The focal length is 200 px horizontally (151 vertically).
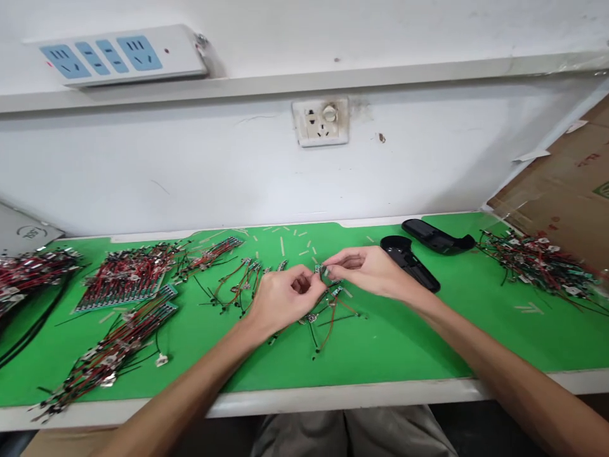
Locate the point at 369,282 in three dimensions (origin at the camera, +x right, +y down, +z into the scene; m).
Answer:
(0.081, 0.089, 0.245)

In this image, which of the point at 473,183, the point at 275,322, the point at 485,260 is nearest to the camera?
the point at 275,322

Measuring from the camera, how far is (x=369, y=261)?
0.26 meters

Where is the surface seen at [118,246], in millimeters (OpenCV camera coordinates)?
(-420, 56, 491)

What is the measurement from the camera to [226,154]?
37.6 centimetres

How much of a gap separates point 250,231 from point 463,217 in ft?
1.92

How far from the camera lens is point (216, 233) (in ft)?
1.62

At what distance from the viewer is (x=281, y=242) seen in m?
0.44

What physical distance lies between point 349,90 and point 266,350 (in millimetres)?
494

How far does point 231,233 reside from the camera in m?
0.49

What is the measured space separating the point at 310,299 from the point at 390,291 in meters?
0.10

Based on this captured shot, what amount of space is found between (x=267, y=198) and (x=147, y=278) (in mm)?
299

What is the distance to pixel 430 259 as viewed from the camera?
369 mm

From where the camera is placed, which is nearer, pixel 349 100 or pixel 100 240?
pixel 349 100

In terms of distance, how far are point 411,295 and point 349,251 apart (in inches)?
4.30

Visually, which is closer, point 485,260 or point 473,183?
point 485,260

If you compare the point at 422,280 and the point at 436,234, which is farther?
the point at 436,234

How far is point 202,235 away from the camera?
49.4 centimetres

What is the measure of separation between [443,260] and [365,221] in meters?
0.19

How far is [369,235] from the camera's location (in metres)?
0.44

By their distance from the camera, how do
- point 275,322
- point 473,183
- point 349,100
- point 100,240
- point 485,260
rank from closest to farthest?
point 275,322, point 349,100, point 485,260, point 473,183, point 100,240

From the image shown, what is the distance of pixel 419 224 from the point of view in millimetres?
410

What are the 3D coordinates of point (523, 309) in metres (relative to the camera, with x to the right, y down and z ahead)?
(0.322, 0.159, 0.271)
